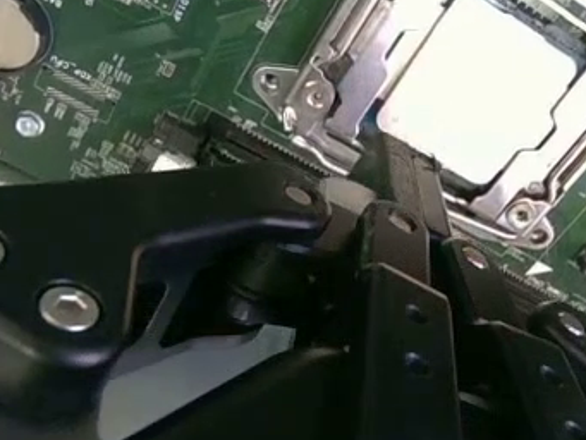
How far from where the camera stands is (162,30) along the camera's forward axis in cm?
18.5

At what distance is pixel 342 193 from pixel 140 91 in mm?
87

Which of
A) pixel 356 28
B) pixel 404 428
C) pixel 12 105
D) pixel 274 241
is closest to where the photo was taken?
pixel 404 428

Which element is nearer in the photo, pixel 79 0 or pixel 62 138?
pixel 79 0

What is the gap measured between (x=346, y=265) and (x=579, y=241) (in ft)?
0.419

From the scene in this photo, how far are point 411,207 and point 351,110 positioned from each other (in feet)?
0.196

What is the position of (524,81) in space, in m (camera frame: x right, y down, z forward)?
(0.061, -0.037, 0.175)

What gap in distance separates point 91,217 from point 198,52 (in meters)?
0.110

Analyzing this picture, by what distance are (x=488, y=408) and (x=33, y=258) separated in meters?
0.061

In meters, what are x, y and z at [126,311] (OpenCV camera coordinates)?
(-0.018, 0.010, 0.076)

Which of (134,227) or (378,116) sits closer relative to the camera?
(134,227)

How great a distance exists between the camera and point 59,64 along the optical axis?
0.630ft

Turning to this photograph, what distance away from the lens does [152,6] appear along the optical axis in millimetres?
182

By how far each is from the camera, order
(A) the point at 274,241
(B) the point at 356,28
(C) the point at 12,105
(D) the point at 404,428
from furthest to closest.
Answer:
1. (C) the point at 12,105
2. (B) the point at 356,28
3. (A) the point at 274,241
4. (D) the point at 404,428

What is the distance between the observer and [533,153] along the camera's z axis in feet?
0.614

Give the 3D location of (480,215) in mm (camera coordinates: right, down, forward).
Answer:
(56, -1, 200)

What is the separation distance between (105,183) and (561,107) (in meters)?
0.132

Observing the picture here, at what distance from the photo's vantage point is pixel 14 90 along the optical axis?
197 mm

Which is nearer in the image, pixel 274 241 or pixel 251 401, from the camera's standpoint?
pixel 251 401

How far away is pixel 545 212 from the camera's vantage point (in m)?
0.198

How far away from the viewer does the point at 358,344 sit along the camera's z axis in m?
0.085

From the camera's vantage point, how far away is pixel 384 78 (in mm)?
178

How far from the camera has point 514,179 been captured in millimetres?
192
